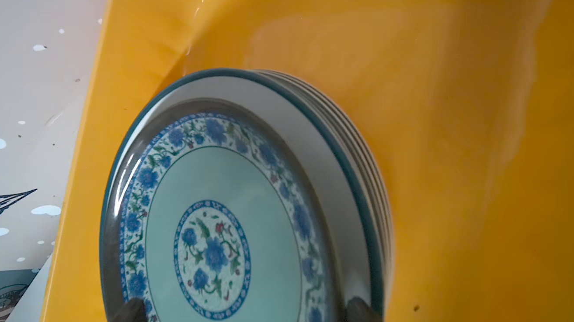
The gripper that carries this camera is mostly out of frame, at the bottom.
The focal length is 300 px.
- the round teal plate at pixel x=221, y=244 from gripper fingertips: 5.0 centimeters.
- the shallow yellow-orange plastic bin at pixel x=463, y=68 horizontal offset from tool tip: Right by 10.6 centimeters.
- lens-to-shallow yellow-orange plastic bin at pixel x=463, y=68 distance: 14.0 centimeters.
